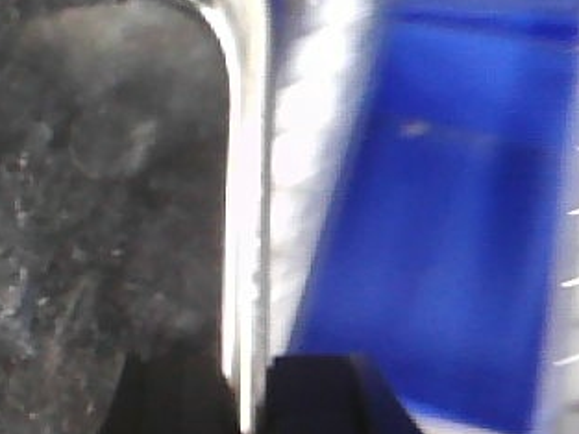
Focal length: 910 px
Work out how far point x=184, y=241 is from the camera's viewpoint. 159 millimetres
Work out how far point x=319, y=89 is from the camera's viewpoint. 488 millimetres
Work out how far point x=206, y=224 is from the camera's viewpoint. 160 millimetres
